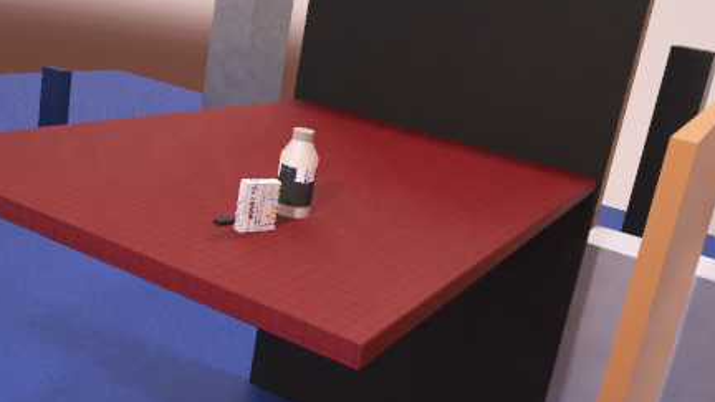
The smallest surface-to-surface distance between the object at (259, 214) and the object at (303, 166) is 6.0 cm.
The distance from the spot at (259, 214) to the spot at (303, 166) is 11.0 cm.
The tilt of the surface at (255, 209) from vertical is 0°.
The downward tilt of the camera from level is 16°.
